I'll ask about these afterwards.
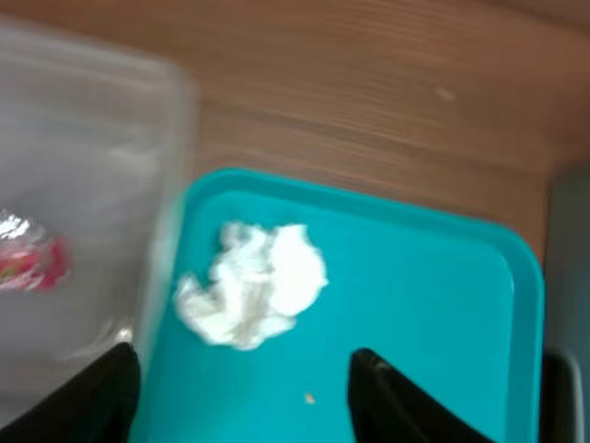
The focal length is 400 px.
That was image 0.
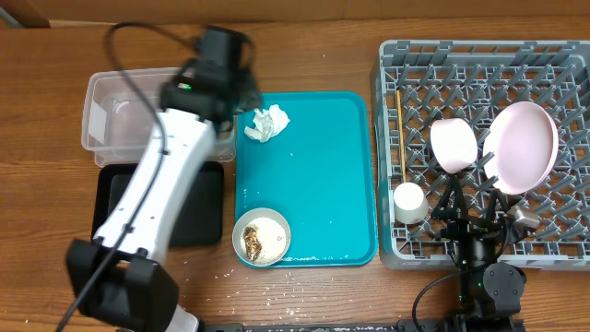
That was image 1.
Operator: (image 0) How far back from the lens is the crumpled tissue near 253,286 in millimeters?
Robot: 260 mm.
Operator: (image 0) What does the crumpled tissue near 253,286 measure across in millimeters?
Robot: 73 mm.
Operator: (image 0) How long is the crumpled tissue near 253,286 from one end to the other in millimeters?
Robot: 104 mm.
